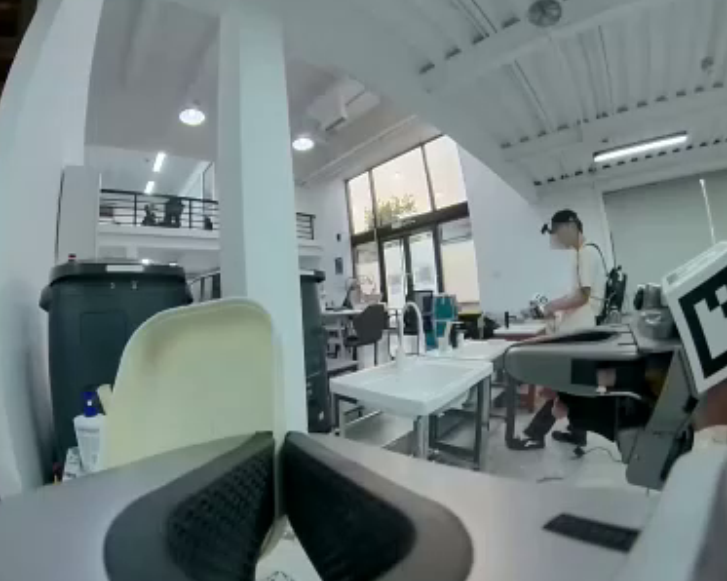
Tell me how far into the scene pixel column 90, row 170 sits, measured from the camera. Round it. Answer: ~5 feet
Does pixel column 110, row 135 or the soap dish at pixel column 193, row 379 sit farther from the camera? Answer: pixel column 110, row 135
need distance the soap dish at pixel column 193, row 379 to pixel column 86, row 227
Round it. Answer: ~7 feet
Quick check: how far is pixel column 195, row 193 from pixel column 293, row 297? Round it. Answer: ~20 feet
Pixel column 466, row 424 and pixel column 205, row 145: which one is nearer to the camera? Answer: pixel column 466, row 424
